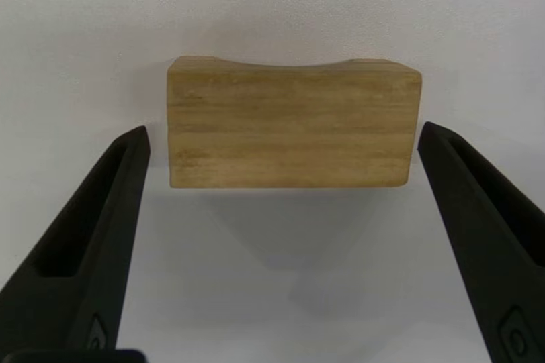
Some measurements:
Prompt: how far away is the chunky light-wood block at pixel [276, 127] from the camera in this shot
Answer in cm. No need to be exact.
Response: roughly 10 cm

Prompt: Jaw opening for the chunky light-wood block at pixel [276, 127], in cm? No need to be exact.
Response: roughly 3 cm

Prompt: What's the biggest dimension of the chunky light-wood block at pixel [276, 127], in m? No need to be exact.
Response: roughly 0.06 m

